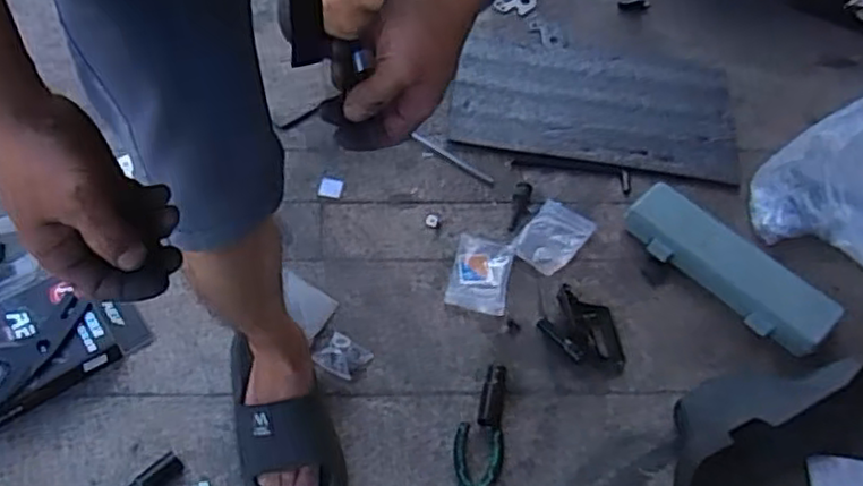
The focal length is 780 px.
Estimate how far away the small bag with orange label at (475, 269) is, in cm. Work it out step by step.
Endpoints: (492, 240), (473, 312)
Actual size ≈ 10.2 cm
Size in the image = √((492 − 473)² + (312 − 240)²) = 74 px
Distance = focal length × actual size ÷ size in the image = 780 × 10.2 ÷ 74 = 107.5 cm
